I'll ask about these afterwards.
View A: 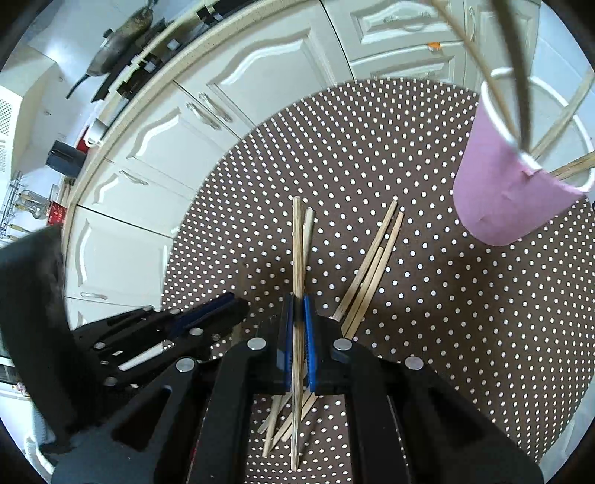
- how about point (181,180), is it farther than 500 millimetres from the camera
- yes
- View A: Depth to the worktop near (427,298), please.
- Somewhere near 150 millimetres.
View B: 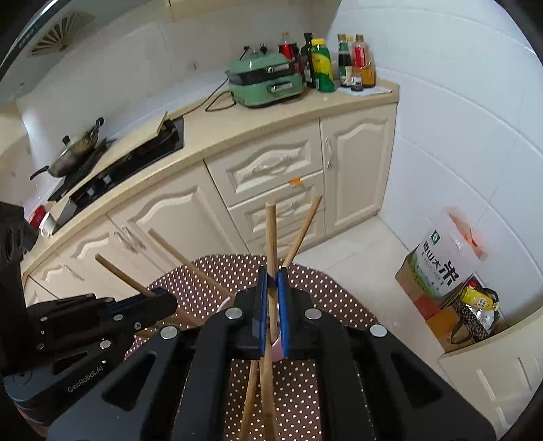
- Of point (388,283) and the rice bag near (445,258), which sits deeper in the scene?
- I think point (388,283).
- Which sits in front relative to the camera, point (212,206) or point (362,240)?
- It's point (212,206).
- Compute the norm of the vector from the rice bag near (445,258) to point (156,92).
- roughly 1462 millimetres
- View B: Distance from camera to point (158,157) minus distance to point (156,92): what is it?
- Around -199 millimetres, I think.
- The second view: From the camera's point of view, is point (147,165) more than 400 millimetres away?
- yes
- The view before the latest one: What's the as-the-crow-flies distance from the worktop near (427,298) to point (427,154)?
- Approximately 125 millimetres.
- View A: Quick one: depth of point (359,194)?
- I'd estimate 193 millimetres.
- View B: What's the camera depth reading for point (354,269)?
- Depth: 1037 millimetres.
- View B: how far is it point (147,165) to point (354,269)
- Just about 1062 millimetres.
